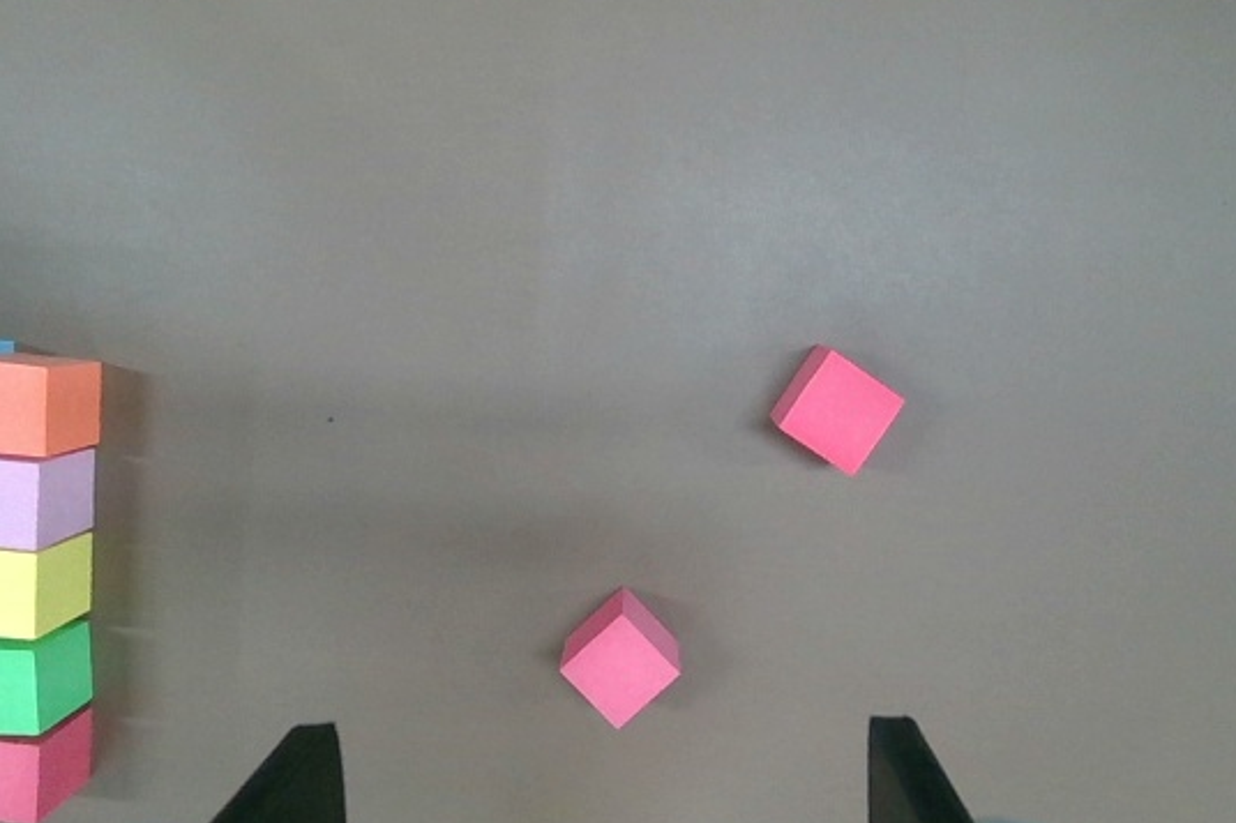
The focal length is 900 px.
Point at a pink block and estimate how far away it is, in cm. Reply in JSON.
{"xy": [621, 655], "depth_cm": 60.1}
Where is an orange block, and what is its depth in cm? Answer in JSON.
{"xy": [31, 406], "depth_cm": 57.5}
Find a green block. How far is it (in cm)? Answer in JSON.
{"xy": [10, 685], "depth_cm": 60.0}
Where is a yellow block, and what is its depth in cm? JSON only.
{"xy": [1, 593], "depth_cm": 59.0}
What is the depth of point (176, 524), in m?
0.649
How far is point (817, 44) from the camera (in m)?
0.612
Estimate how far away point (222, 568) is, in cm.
65.3
